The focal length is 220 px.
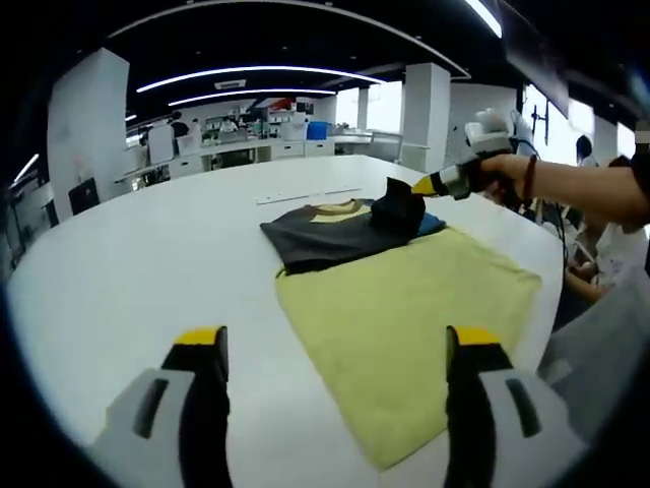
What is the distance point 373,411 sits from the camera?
4.95 inches

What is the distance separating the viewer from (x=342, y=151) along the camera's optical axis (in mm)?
3381

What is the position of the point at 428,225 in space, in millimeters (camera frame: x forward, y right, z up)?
(397, 186, 28)

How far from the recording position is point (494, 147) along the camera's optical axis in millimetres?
218

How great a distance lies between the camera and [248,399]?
12.9cm

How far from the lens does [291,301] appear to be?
0.233 m

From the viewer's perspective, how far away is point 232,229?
1.253 ft

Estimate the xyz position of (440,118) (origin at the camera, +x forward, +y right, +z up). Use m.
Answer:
(3.582, 2.230, 2.545)

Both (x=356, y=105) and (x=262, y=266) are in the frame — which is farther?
(x=356, y=105)

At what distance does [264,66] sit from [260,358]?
5.676 m

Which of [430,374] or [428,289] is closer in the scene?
[430,374]

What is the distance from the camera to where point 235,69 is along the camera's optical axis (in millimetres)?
3339

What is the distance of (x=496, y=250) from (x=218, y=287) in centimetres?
47.9

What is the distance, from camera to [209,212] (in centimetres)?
45.1

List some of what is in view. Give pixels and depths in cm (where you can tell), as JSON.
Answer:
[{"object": "white desk", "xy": [131, 264]}, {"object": "dark grey garment", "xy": [330, 236], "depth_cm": 35.4}]

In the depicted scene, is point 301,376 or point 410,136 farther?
point 410,136

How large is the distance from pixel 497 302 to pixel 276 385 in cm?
28.2

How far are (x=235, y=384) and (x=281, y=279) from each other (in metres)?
0.148
